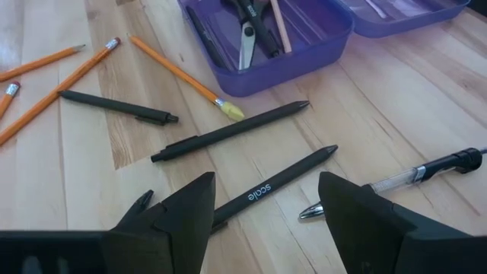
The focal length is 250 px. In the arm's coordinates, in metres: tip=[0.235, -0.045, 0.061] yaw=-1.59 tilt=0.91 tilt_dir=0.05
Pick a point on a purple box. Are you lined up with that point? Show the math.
Purple box: at (322, 21)
Where the gripper would land, going straight down: (270, 222)
Offset right in the image ≈ 0.066 m
Offset up in the image ≈ 0.206 m
Image right, in the arm's axes = (cos(yaw), sin(yaw)) = (cos(-1.59), sin(-1.59)) = (-0.019, -1.000)
Image up, in the arm's axes = (-sin(yaw), cos(yaw)) = (1.000, -0.019)
Move = offset right × image right + offset up × image up = 0.066 × (-0.019, -1.000) + 0.206 × (1.000, -0.019) = (0.205, -0.070) m
Target = tip + move = (0.235, -0.045) + (0.205, -0.070) = (0.440, -0.115) m
Length of the move = √(0.205² + (-0.070)²) = 0.217 m
Lined up (within 0.02 m)? 0.217 ≥ 0.02, so no
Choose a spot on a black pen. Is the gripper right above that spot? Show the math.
Black pen: at (195, 143)
Where the gripper would land, going straight down: (270, 222)
Offset right in the image ≈ -0.060 m
Offset up in the image ≈ 0.064 m
Image right, in the arm's axes = (cos(yaw), sin(yaw)) = (cos(-1.59), sin(-1.59)) = (-0.019, -1.000)
Image up, in the arm's axes = (-sin(yaw), cos(yaw)) = (1.000, -0.019)
Move = offset right × image right + offset up × image up = -0.060 × (-0.019, -1.000) + 0.064 × (1.000, -0.019) = (0.065, 0.059) m
Target = tip + move = (0.235, -0.045) + (0.065, 0.059) = (0.300, 0.014) m
Length of the move = √(0.065² + 0.059²) = 0.088 m
Lined up (within 0.02 m)? 0.088 ≥ 0.02, so no
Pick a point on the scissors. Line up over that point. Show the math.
Scissors: at (253, 29)
Where the gripper would land, going straight down: (270, 222)
Offset right in the image ≈ -0.009 m
Offset up in the image ≈ 0.207 m
Image right, in the arm's axes = (cos(yaw), sin(yaw)) = (cos(-1.59), sin(-1.59)) = (-0.019, -1.000)
Image up, in the arm's axes = (-sin(yaw), cos(yaw)) = (1.000, -0.019)
Move = offset right × image right + offset up × image up = -0.009 × (-0.019, -1.000) + 0.207 × (1.000, -0.019) = (0.207, 0.005) m
Target = tip + move = (0.235, -0.045) + (0.207, 0.005) = (0.442, -0.040) m
Length of the move = √(0.207² + 0.005²) = 0.207 m
Lined up before moving (within 0.02 m)? 0.207 ≥ 0.02, so no
